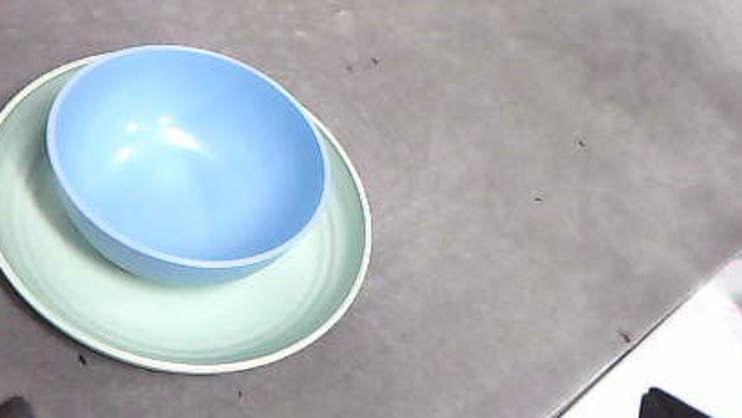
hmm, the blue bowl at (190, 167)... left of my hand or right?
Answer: Left
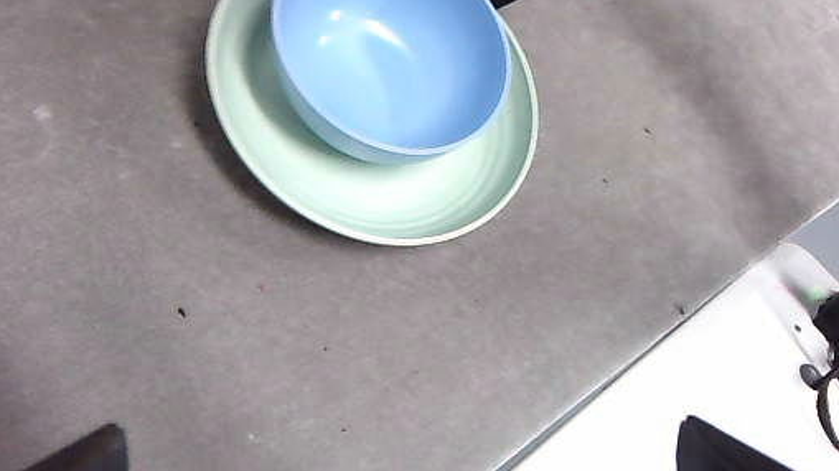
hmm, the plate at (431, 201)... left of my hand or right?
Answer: Right
